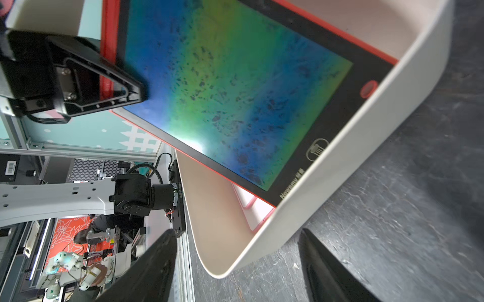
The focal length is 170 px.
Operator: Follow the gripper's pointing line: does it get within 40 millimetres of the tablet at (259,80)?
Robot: no
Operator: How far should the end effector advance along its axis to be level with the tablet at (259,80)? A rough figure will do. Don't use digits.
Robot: seventy-nine millimetres
